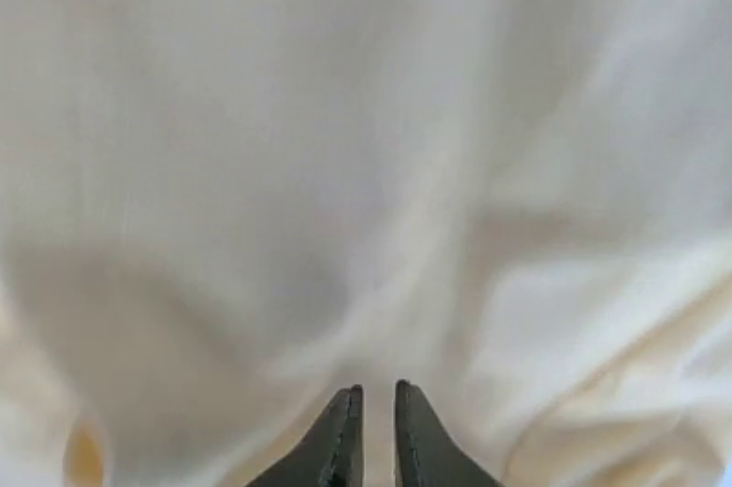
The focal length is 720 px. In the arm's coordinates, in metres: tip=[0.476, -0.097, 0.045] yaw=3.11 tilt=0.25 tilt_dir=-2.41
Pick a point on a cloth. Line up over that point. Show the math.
Cloth: pixel (167, 156)
Spot straight below the gripper: (356, 327)
Error right in the picture ≈ -0.035 m
Error up in the picture ≈ 0.048 m
Picture right, in the arm's axes = (cos(yaw), sin(yaw)) = (cos(3.11), sin(3.11)) = (-1.000, 0.032)
Picture up, in the arm's axes = (-sin(yaw), cos(yaw)) = (-0.032, -1.000)
Move = error right × picture right + error up × picture up = -0.035 × (-1.000, 0.032) + 0.048 × (-0.032, -1.000) = (0.033, -0.049) m
New position = tip + move = (0.476, -0.097) + (0.033, -0.049) = (0.509, -0.146) m
Distance to move = √(0.033² + (-0.049)²) = 0.059 m
Lined up already (within 0.02 m)? 0.059 ≥ 0.02, so no
